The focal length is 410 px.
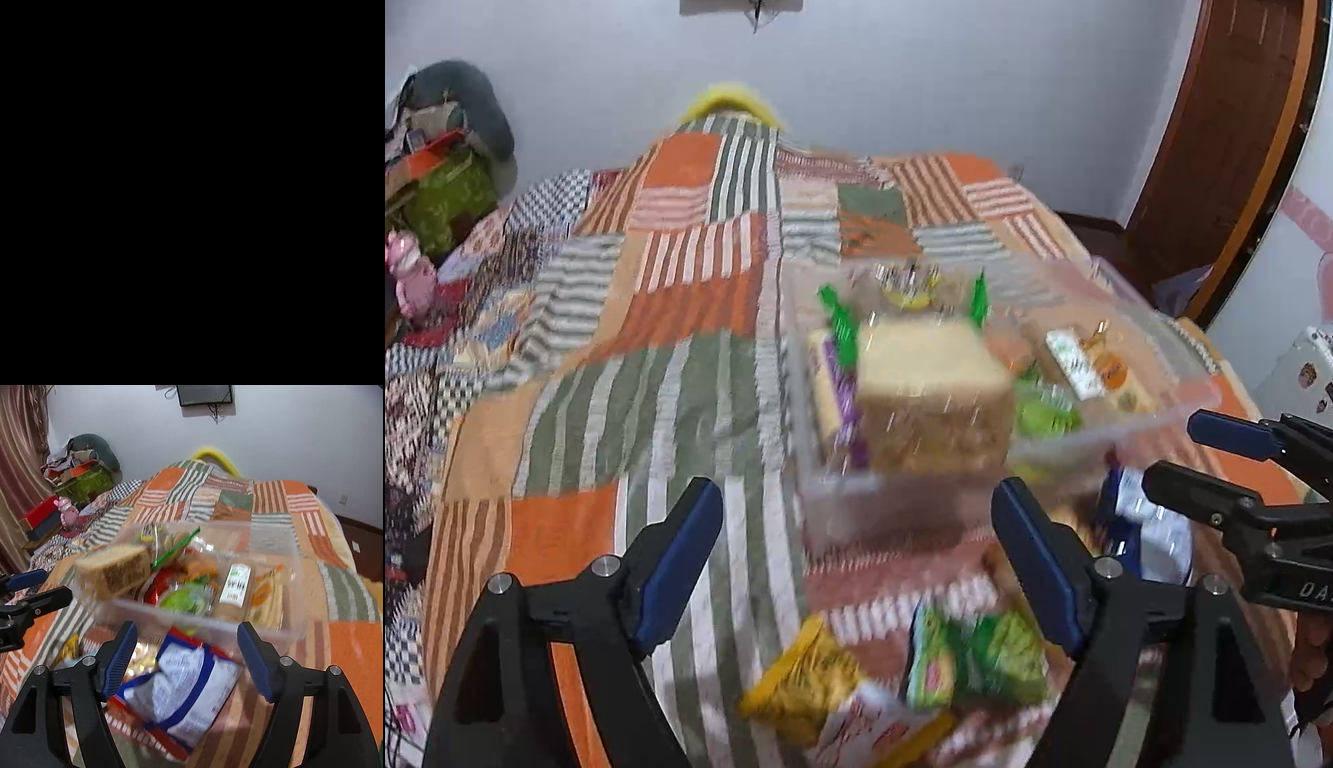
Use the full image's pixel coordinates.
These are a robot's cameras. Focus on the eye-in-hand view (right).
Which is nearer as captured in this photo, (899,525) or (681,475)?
(899,525)

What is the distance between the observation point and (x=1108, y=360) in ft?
0.84

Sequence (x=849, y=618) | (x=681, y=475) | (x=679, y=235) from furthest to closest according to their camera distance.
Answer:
(x=679, y=235) → (x=681, y=475) → (x=849, y=618)

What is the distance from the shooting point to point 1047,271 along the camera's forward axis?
0.942 feet

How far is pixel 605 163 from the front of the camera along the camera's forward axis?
1.16 metres

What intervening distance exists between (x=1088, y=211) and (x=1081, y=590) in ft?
7.98

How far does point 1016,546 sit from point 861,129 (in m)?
1.63

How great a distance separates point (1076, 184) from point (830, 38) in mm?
1418

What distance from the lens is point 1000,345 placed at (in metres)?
0.25

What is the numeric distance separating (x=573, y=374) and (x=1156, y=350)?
49.9 cm

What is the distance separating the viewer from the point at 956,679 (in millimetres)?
135

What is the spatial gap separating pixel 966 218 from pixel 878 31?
3.573 ft

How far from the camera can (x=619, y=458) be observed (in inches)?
8.93

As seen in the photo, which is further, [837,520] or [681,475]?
[681,475]

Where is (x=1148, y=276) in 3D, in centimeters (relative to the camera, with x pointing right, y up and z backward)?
(151.9, 55.5, -171.3)

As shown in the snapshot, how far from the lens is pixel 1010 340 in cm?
25.3

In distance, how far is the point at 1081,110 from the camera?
1.40 metres

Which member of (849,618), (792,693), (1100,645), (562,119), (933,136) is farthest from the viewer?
(933,136)

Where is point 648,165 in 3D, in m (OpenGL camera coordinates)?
(-0.349, 0.362, -0.548)

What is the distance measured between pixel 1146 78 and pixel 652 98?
2247mm

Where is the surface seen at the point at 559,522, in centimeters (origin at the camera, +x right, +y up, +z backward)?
(-19.5, -9.1, -20.5)

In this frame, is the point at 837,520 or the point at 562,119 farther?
the point at 562,119

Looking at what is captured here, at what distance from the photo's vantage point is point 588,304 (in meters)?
0.40
